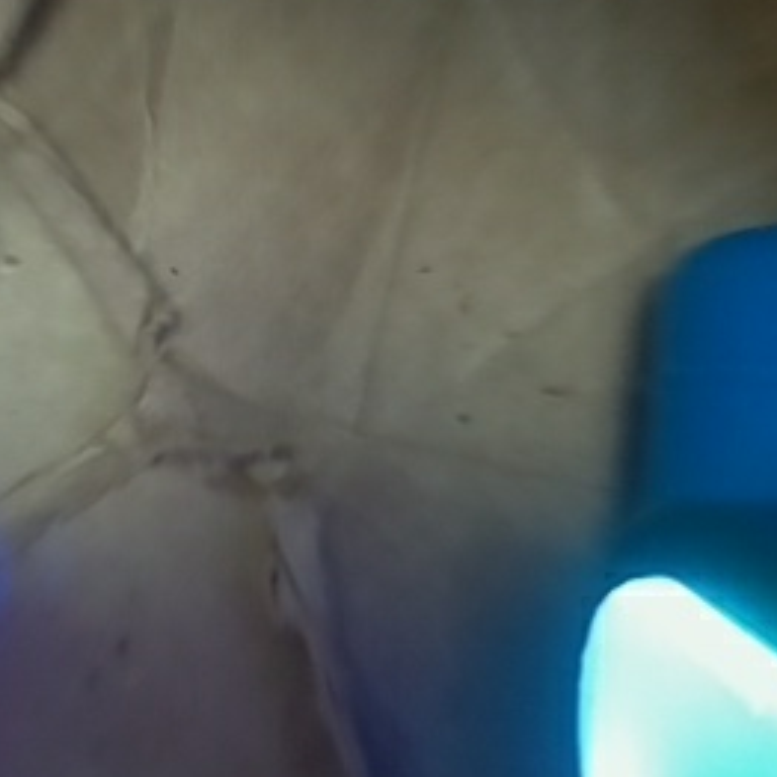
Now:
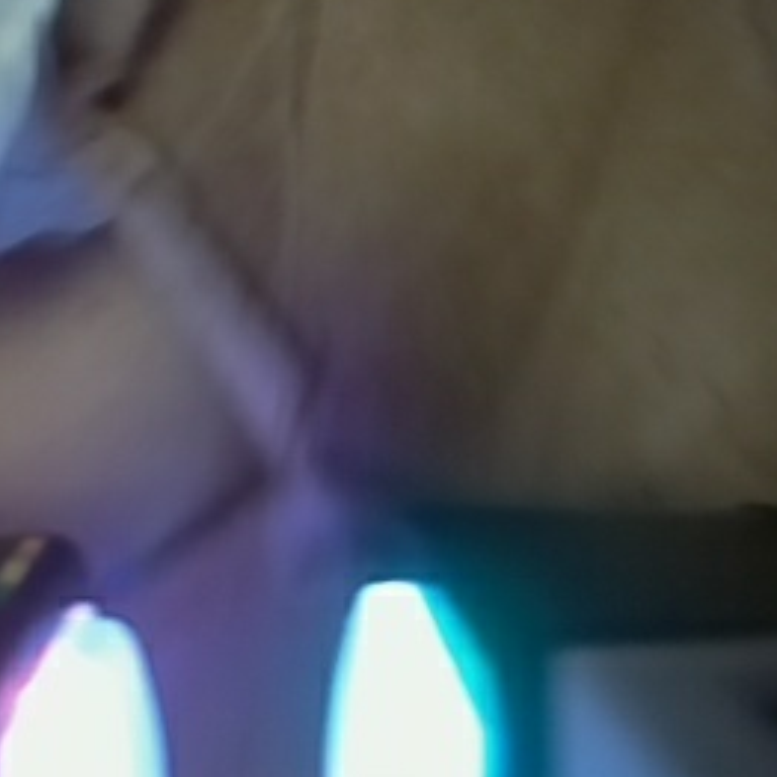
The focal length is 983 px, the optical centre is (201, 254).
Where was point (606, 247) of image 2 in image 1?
[405, 213]
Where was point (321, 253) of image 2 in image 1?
[179, 211]
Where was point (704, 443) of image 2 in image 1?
[492, 371]
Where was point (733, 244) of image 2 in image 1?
[510, 213]
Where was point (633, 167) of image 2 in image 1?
[425, 152]
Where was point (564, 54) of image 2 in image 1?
[367, 67]
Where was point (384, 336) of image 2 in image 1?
[229, 276]
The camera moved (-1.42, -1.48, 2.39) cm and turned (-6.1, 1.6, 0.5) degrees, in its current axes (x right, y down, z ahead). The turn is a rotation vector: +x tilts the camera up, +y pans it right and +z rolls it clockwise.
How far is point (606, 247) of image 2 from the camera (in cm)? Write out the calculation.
Same point in image 1: (405, 213)
Lens distortion: small
With the camera's turn undone = (405, 213) rotated by (6.1, -1.6, -0.5) degrees = (378, 106)
Shift in x = 378 - 606 = -228 px
Pixels from centre = 378 - 201 = 177 px
Depth = (focal length × move right - pixels from centre × move ahead) / shift = (983 × (-1.42) - 177 × 2.39) / (-228) = (-1395.86 - 423.03) / (-228) = -1818.89 / (-228) = 8.0 cm
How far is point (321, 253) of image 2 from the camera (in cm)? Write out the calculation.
Same point in image 1: (179, 211)
Lens distortion: small
With the camera's turn undone = (179, 211) rotated by (6.1, -1.6, -0.5) degrees = (150, 105)
Shift in x = 150 - 321 = -171 px
Pixels from centre = 150 - 201 = -51 px
Depth = (focal length × move right - pixels from centre × move ahead) / shift = (983 × (-1.42) - (-51) × 2.39) / (-171) = (-1395.86 - (-121.89)) / (-171) = -1273.97 / (-171) = 7.5 cm
